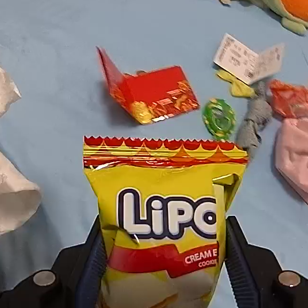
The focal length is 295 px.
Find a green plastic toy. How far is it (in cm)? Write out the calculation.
Position in the image: (219, 118)
Edge pixels: (202, 119), (235, 119)
Apparent span = 235 - 202 = 33 px
Actual span ≈ 4.6 cm
Distance from the camera = focal length · actual span / apparent span = 295 · 4.6 / 33 = 41.1 cm
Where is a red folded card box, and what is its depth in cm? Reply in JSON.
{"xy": [152, 92], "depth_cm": 41.3}
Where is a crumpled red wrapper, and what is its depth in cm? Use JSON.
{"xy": [295, 99], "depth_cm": 39.3}
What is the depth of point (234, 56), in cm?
47.1
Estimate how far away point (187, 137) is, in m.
0.389
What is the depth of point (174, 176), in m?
0.111
